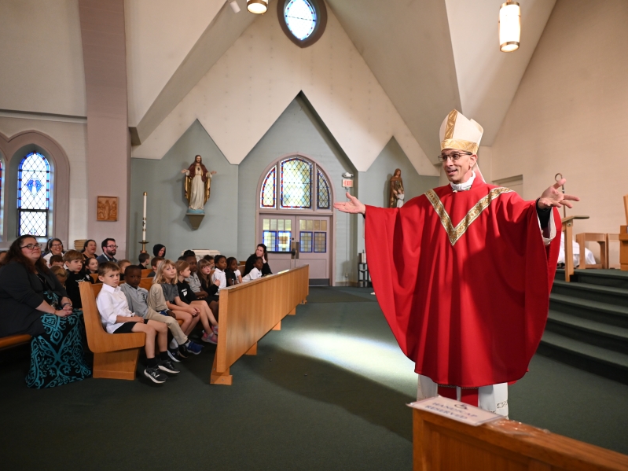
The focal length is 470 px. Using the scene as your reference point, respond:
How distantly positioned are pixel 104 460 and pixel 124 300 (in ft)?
5.78

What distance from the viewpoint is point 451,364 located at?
2.35 m

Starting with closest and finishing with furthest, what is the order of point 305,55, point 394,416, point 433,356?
point 433,356
point 394,416
point 305,55

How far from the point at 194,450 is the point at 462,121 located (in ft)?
7.36

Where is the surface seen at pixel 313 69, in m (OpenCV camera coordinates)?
(-0.02, -4.27, 12.08)

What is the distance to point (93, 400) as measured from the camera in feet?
10.7

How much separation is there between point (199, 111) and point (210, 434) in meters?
9.69

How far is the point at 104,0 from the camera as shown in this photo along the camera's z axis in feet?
26.0

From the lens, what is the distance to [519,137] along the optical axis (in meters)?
10.4

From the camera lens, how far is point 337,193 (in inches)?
492

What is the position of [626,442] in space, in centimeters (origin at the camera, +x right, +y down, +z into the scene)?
(183, 121, 275)

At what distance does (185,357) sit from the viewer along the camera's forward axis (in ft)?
15.0

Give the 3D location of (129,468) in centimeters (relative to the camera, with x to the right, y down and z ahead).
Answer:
(-90, 113, 227)

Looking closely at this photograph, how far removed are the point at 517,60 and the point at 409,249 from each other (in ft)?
29.7

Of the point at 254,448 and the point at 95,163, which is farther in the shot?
the point at 95,163

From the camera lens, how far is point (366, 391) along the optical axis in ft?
12.0

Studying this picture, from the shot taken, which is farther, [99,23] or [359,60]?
[359,60]

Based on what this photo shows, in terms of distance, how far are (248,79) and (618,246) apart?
870 centimetres

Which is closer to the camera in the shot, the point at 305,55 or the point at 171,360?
the point at 171,360

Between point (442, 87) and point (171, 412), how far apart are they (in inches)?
369

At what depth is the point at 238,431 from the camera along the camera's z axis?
2.79 m

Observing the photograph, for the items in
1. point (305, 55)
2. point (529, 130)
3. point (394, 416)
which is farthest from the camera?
point (305, 55)

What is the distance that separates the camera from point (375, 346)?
5.30 m
